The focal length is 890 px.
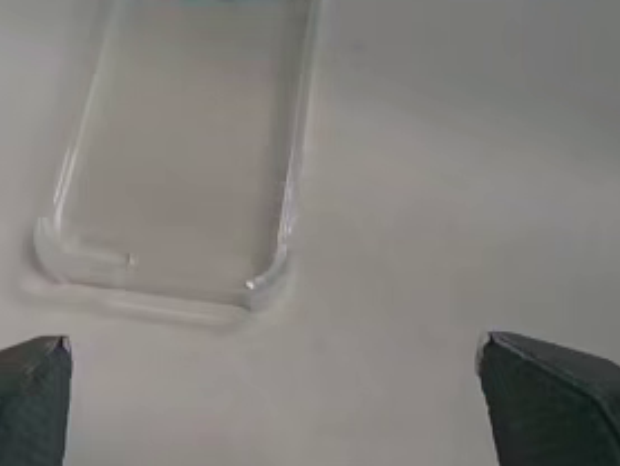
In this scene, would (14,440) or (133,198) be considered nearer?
(14,440)

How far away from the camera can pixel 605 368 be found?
0.084 metres

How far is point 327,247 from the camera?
0.197 m

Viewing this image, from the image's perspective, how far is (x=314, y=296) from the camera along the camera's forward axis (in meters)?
0.189

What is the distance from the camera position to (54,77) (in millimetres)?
217

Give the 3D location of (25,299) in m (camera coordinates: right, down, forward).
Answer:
(-0.061, 0.014, 0.183)

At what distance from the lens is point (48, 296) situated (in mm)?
183

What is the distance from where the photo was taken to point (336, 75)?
8.89 inches

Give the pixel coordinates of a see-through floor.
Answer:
(191, 122)

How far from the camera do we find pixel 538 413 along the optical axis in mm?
87

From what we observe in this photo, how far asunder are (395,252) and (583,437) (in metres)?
0.122

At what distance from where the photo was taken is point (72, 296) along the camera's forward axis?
184 millimetres

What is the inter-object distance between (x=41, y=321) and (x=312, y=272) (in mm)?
59

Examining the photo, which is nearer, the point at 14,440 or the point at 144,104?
the point at 14,440

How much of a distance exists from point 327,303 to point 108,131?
0.068 metres

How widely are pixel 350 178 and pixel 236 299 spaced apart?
0.042 metres

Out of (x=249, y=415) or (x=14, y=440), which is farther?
(x=249, y=415)

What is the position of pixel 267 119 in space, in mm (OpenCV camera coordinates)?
(-11, -27, 216)
